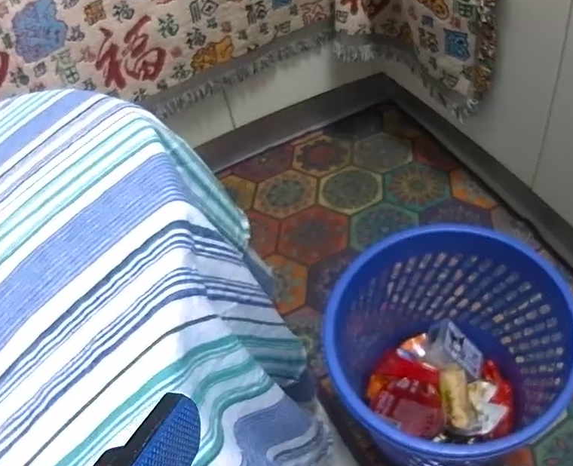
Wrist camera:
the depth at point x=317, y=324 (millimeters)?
It's 725 mm away.
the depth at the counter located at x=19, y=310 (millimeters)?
It's 245 mm away.
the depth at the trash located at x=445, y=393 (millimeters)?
It's 513 mm away.
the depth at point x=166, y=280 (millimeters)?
It's 237 mm away.
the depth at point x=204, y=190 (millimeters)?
It's 440 mm away.
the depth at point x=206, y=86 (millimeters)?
It's 829 mm away.
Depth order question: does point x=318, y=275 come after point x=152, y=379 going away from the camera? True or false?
True
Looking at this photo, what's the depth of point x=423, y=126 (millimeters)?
I'd estimate 1002 mm.
